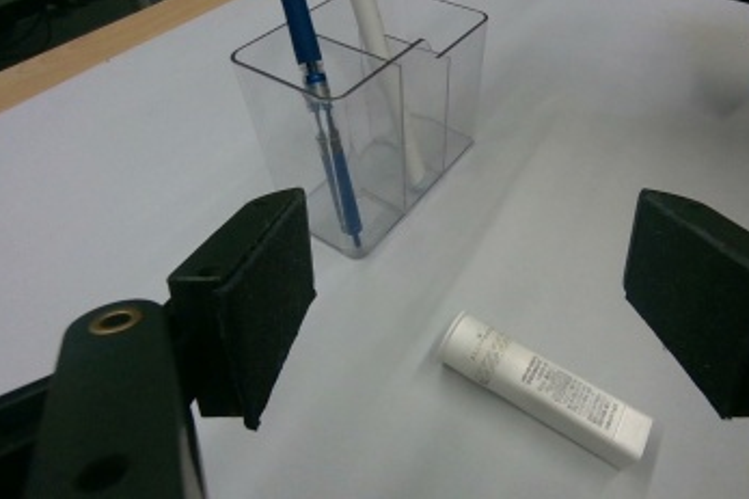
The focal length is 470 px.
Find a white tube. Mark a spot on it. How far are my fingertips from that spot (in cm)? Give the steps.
Where the fingertips would meet: pixel (478, 266), depth ≈ 11.2 cm
White tube: pixel (547, 389), depth ≈ 19.0 cm
Forward = object depth - fingertip depth = 19.0 - 11.2 = 7.8 cm
Right of the fingertips ≈ 3.5 cm
Down from the fingertips ≈ 5.5 cm
Distance = √(forward² + right² + down²) = √(7.8² + 3.5² + 5.5²) = 10.2 cm
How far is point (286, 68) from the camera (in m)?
0.226
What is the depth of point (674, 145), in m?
0.323
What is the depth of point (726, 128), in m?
0.337
